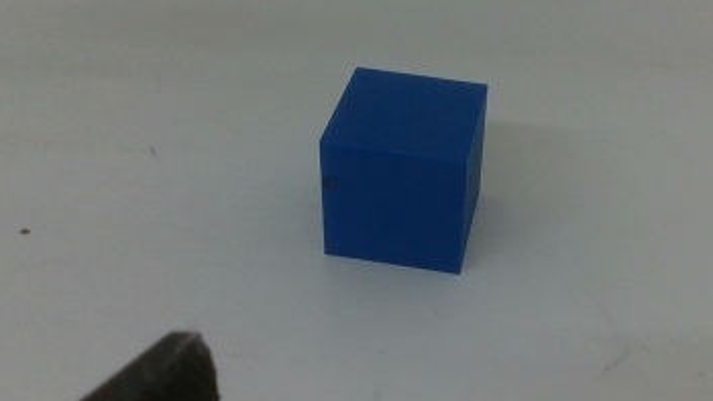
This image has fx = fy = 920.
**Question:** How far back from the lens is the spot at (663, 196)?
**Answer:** 35.8 cm.

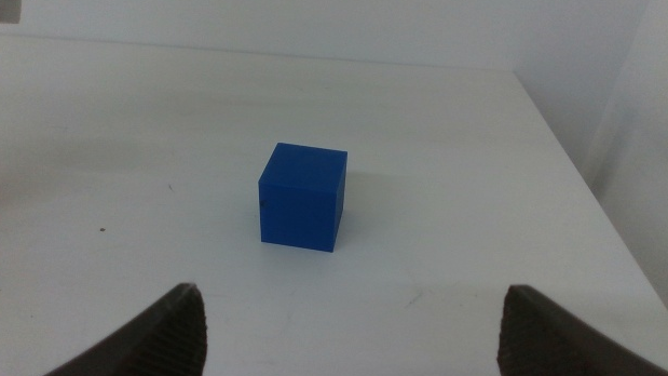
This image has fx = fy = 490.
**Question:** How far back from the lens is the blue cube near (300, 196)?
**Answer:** 30.0 cm.

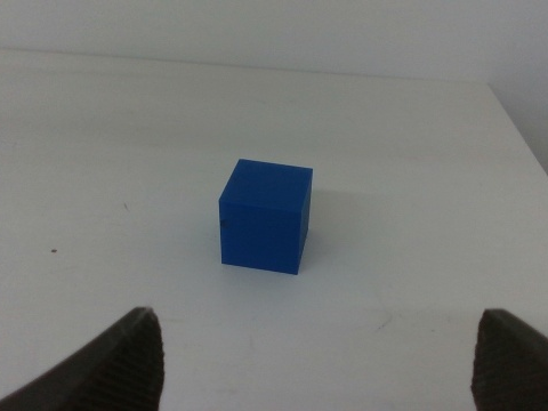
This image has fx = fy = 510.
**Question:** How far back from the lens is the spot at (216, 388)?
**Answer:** 25.4 cm.

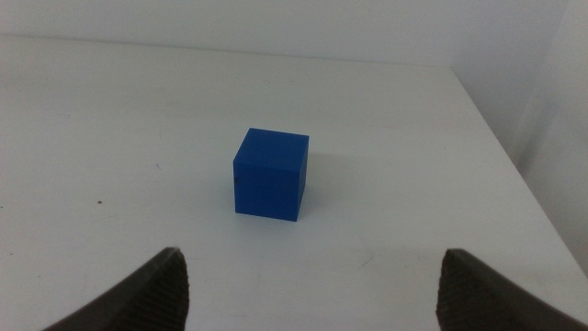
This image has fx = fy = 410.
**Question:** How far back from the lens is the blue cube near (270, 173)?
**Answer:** 29.9 cm.

